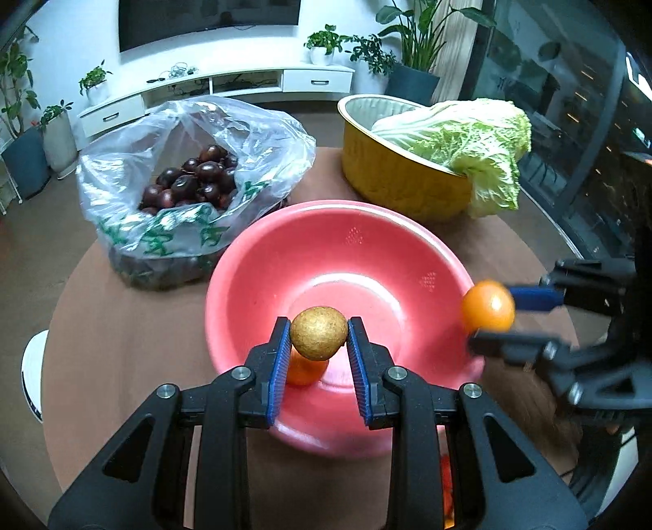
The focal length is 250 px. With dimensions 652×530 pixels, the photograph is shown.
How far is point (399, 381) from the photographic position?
0.07 metres

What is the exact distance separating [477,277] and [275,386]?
0.906 ft

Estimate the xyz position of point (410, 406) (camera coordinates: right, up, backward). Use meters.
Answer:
(0.027, -0.043, -0.063)

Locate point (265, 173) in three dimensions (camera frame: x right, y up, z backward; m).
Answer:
(-0.042, 0.070, -0.189)

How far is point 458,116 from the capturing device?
0.648 feet

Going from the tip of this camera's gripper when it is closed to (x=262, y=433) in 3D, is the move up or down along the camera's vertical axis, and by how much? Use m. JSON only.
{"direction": "down", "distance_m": 0.086}

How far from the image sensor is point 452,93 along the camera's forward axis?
178.0 centimetres

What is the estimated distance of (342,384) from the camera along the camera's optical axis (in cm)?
17.4

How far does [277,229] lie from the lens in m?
0.20

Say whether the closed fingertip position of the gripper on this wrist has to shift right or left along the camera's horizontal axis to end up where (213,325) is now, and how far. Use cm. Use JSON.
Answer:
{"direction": "left", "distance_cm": 6.1}

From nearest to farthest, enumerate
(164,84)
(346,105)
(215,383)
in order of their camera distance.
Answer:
(215,383) < (346,105) < (164,84)

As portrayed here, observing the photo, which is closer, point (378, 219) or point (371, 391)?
point (371, 391)

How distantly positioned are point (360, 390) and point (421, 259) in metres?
0.16

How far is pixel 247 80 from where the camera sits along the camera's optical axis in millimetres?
1494

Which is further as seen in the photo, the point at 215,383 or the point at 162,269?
the point at 162,269

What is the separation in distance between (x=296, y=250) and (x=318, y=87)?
1.82 m

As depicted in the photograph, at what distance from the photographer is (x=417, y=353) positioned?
187mm

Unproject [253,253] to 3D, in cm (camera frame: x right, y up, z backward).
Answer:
(-4.8, 0.6, -18.2)

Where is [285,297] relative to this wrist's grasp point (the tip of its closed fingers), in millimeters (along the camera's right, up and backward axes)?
(-28, 5, -79)

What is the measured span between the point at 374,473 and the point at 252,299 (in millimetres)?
161

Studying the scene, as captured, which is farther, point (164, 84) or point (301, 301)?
point (164, 84)

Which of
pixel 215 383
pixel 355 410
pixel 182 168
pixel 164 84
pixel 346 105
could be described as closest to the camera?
pixel 215 383

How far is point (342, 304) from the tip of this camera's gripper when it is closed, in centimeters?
9.0

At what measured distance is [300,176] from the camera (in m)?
0.22

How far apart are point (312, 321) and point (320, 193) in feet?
0.79

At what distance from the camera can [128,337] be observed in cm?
16.9

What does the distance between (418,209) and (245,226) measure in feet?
0.69
